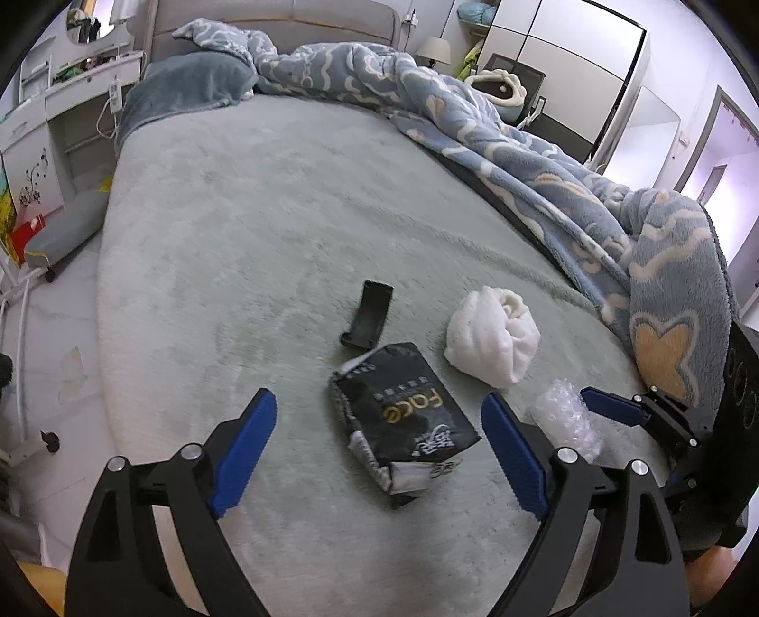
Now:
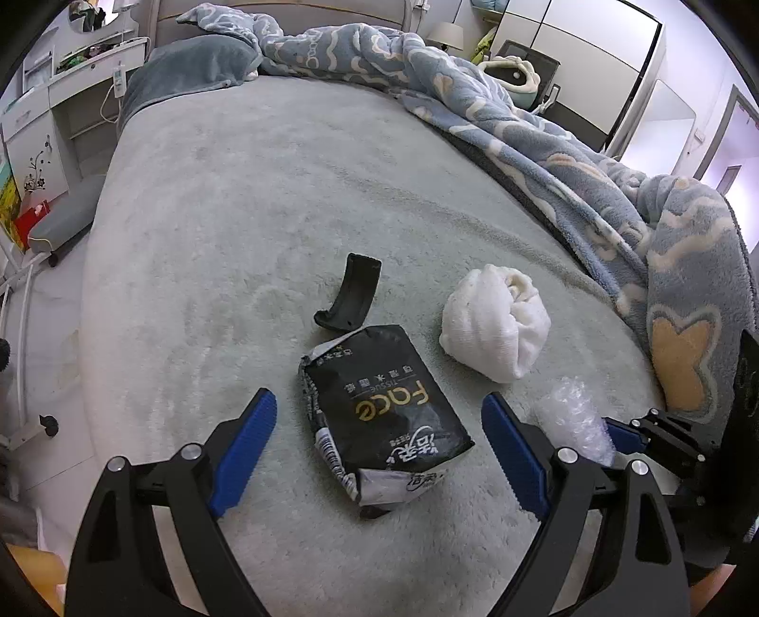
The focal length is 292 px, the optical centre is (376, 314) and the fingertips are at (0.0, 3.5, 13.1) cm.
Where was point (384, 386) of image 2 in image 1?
[405, 394]
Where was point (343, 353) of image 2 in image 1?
[368, 368]
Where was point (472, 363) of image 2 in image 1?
[474, 372]
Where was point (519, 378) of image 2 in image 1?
[515, 383]
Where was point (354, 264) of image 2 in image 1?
[370, 290]
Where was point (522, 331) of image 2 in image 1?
[516, 344]
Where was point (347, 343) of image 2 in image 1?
[371, 359]
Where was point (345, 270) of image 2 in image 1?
[361, 295]
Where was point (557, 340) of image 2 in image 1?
[547, 349]
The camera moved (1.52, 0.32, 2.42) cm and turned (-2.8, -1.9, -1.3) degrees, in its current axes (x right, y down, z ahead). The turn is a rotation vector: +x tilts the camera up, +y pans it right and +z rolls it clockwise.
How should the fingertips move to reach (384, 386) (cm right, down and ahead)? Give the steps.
Match in image 1: (405, 394)
Lens distortion: small
Corrected for the turn = (405, 394) rotated by (2.8, 1.9, 1.3) degrees = (413, 380)
Disparity in x = 413 - 384 = 29 px
Pixels from centre = 413 - 376 = 37 px
Depth = (focal length * move right - pixels from centre * move ahead) / disparity = (292 * 1.52 - 37 * 2.42) / 29 = (443.84 - 89.54) / 29 = 354.3 / 29 = 12.2 cm
Right of the camera = (x - centre x) * depth / focal length = (384 - 376) * 12.2 / 292 = 0.3 cm
Down from the camera = (y - centre y) * depth / focal length = (386 - 314) * 12.2 / 292 = 3.0 cm
From the fingertips = (right, down, depth) - fingertips = (0.3, 3.0, 12.2) - (0.0, 3.5, 13.1) = (0.3, -0.5, -0.9) cm
Is that point where the fingertips would close? yes
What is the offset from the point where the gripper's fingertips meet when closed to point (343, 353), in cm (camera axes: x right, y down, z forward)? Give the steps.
Match in image 1: (368, 368)
Lens distortion: small
Corrected for the turn = (368, 368) rotated by (2.8, 1.9, 1.3) degrees = (377, 353)
Disparity in x = 377 - 343 = 34 px
Pixels from centre = 377 - 376 = 1 px
Depth = (focal length * move right - pixels from centre * move ahead) / disparity = (292 * 1.52 - 1 * 2.42) / 34 = (443.84 - 2.42) / 34 = 441.42 / 34 = 13.0 cm
Right of the camera = (x - centre x) * depth / focal length = (343 - 376) * 13.0 / 292 = -1.5 cm
Down from the camera = (y - centre y) * depth / focal length = (353 - 314) * 13.0 / 292 = 1.7 cm
From the fingertips = (right, down, depth) - fingertips = (-1.5, 1.7, 13.0) - (0.0, 3.5, 13.1) = (-1.5, -1.8, -0.1) cm
Is that point where the fingertips would close? maybe
